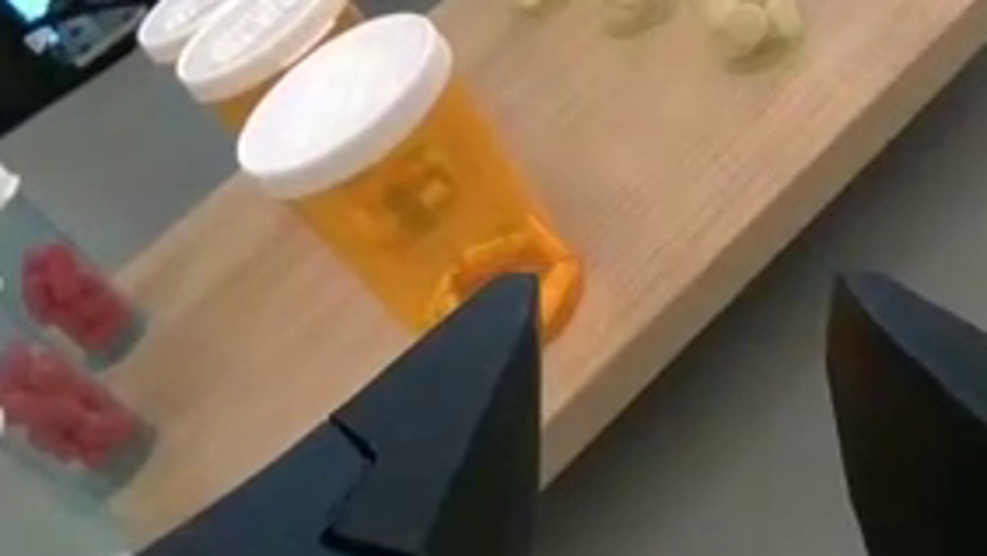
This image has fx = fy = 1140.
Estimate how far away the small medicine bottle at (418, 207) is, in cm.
22.2
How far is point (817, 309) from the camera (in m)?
0.269
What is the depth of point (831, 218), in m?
0.289
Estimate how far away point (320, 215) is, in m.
0.214
